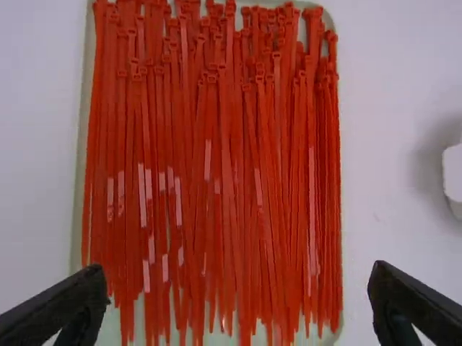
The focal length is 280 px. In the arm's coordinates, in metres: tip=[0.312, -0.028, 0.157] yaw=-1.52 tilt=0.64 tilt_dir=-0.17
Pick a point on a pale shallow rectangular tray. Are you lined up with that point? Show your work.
Pale shallow rectangular tray: at (110, 333)
Spot straight below the gripper: (207, 241)
Error right in the image ≈ -0.086 m
Error up in the image ≈ -0.081 m
Image right, in the arm's axes = (cos(yaw), sin(yaw)) = (cos(-1.52), sin(-1.52)) = (0.051, -0.999)
Image up, in the arm's axes = (-sin(yaw), cos(yaw)) = (0.999, 0.051)
Move = error right × image right + error up × image up = -0.086 × (0.051, -0.999) + (-0.081) × (0.999, 0.051) = (-0.085, 0.082) m
New position = tip + move = (0.312, -0.028) + (-0.085, 0.082) = (0.227, 0.054) m
Length of the move = √((-0.085)² + 0.082²) = 0.118 m
Lined up (within 0.02 m)? 0.118 ≥ 0.02, so no
